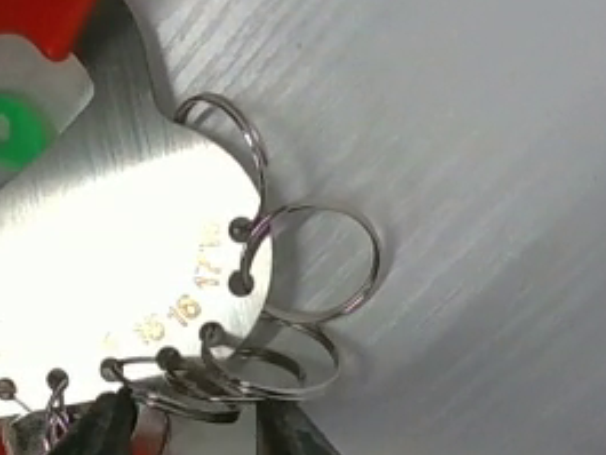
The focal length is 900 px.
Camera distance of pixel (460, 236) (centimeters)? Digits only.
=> 14.3
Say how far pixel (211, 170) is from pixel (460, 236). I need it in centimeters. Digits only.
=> 4.1
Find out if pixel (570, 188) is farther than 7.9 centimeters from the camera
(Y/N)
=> Y
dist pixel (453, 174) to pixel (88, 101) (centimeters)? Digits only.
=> 6.2
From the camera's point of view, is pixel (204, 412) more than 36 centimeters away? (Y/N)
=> N
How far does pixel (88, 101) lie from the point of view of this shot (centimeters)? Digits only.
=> 15.1
